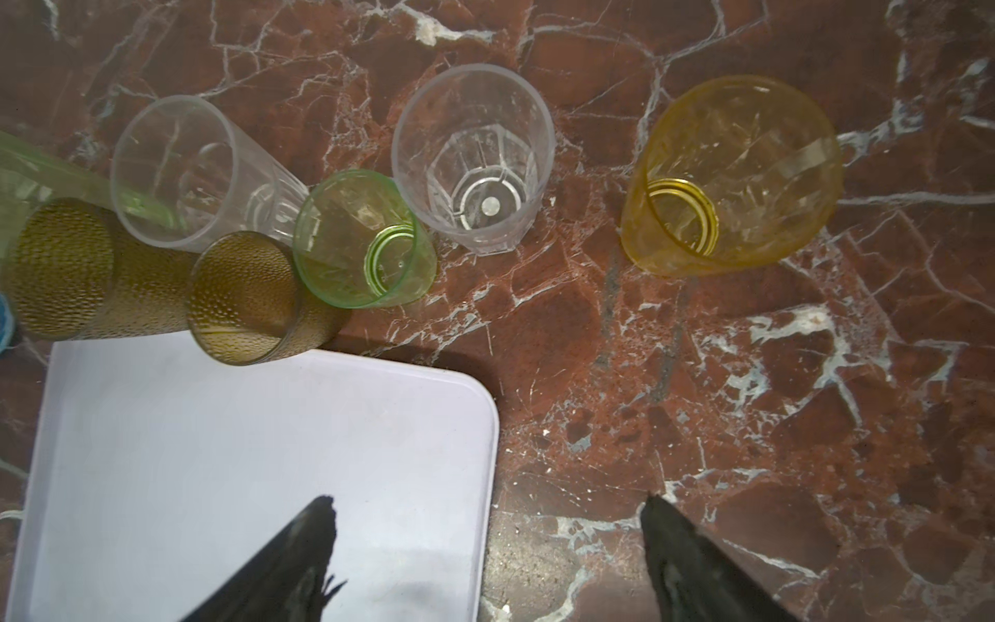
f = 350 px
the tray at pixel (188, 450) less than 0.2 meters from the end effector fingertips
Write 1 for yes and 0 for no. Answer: 0
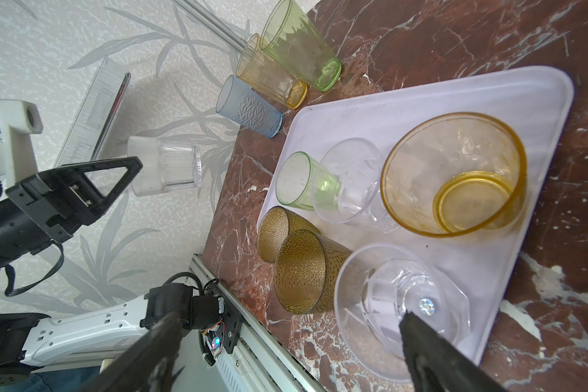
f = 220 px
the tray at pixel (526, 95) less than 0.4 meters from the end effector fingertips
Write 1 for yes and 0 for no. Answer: 1
